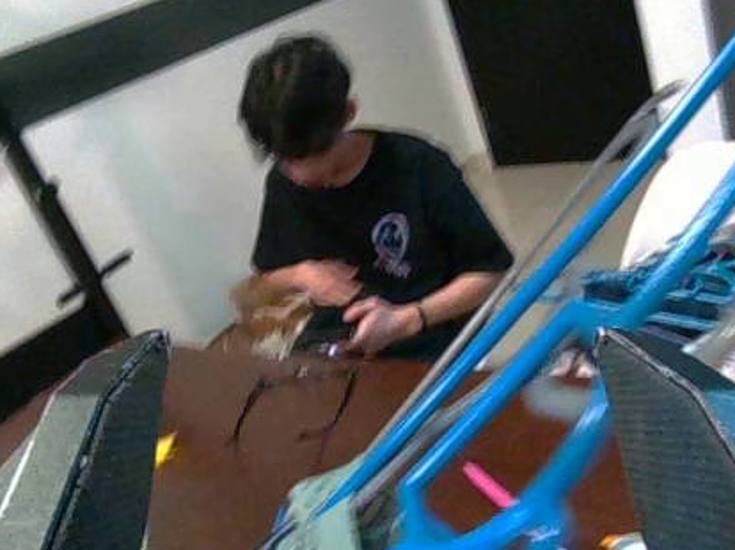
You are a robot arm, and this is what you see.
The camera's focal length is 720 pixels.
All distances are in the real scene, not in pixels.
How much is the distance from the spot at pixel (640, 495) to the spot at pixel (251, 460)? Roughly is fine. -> around 79 centimeters
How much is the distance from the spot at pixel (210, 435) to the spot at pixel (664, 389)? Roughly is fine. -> around 91 centimeters
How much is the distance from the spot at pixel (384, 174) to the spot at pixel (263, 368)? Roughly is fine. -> around 37 centimeters
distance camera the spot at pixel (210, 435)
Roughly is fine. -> around 95 centimeters
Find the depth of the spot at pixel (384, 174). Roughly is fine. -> around 119 centimeters
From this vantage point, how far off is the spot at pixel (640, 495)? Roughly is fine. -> around 10 centimeters
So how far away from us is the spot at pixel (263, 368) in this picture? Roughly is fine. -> around 107 centimeters
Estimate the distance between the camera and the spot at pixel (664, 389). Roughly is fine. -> around 10 centimeters
